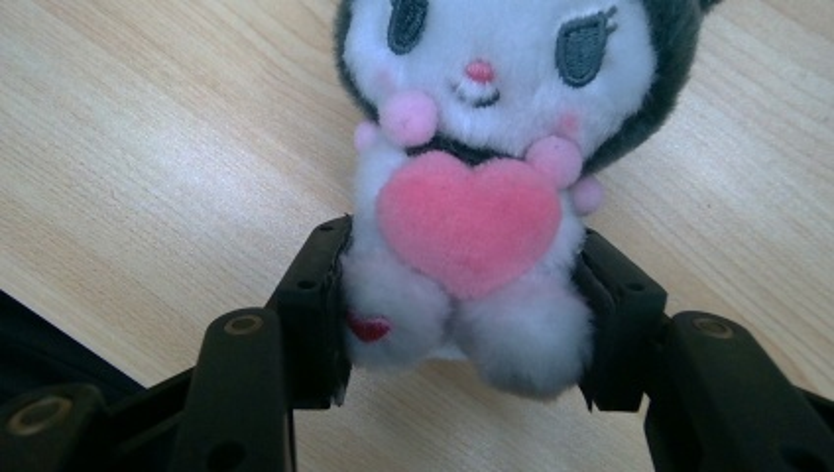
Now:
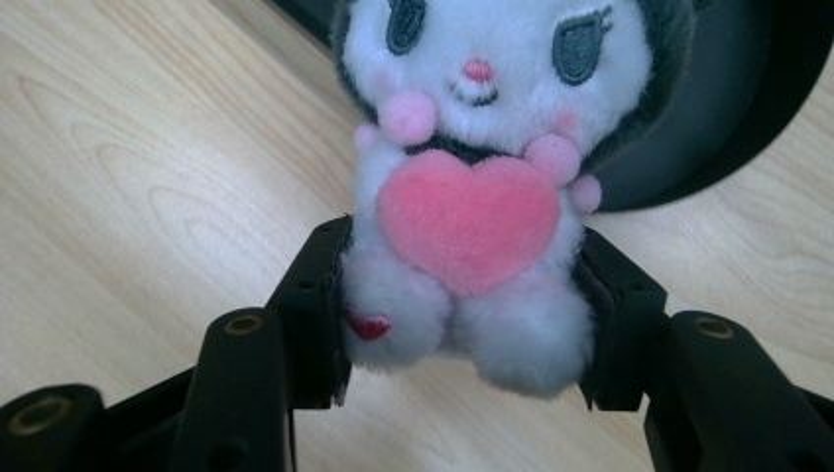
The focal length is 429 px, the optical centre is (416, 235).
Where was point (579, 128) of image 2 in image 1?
moved
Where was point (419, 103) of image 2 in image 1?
moved
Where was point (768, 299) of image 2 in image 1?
out of view
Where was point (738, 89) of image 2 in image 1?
out of view
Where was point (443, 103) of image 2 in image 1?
moved
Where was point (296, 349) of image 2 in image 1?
on the gripper
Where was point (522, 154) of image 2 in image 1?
moved
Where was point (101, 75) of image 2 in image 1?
out of view
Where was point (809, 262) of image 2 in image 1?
out of view
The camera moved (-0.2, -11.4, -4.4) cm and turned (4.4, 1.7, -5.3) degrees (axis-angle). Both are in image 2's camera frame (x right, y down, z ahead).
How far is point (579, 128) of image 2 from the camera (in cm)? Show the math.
In image 1: it moved, so can't triangulate
Depth by eye ≈ 6.4 cm
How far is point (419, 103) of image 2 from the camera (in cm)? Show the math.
In image 1: it moved, so can't triangulate
Depth by eye ≈ 6.5 cm
